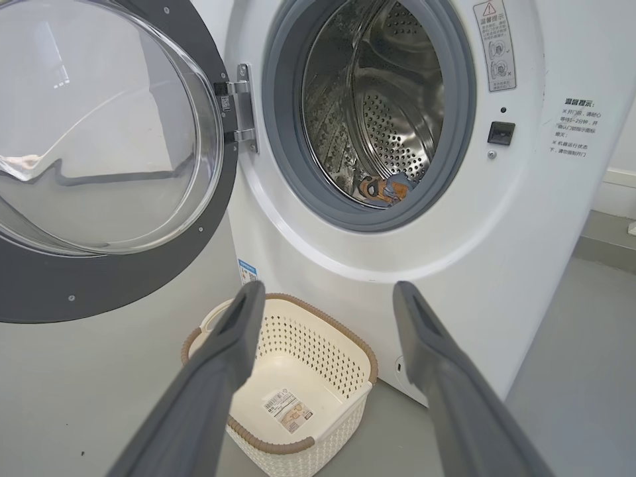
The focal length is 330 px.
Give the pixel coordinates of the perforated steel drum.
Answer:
(384,99)

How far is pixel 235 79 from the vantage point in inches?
19.67

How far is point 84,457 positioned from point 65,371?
0.668 feet

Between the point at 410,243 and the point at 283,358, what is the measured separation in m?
0.346

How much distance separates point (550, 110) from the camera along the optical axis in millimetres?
259

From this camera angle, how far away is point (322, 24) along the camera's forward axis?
442mm

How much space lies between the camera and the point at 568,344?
62.0 cm

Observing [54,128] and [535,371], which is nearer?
[54,128]

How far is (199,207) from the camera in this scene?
49.4cm

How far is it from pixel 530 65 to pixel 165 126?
425 mm

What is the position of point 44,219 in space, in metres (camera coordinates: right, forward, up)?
(-0.318, 0.369, 0.022)

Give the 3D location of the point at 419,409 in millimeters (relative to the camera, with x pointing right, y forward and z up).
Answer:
(161, 513, -271)

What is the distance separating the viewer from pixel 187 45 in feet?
1.399

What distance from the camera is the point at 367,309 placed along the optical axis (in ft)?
1.634

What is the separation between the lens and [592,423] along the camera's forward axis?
0.481m

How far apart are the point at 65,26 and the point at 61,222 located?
22.0 centimetres

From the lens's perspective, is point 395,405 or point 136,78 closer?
point 136,78

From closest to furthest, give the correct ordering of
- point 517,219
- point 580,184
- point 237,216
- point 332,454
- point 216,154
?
1. point 580,184
2. point 517,219
3. point 332,454
4. point 216,154
5. point 237,216
